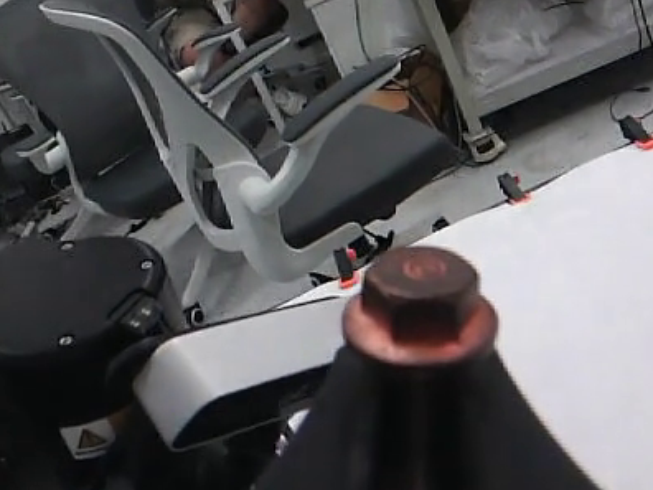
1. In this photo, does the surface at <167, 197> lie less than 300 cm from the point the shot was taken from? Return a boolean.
True
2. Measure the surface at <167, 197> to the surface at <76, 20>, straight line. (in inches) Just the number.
36.4
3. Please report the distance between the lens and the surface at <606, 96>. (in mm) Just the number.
2344
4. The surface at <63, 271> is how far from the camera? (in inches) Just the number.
10.9
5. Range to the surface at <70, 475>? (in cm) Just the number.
26.0
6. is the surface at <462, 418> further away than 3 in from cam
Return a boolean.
True
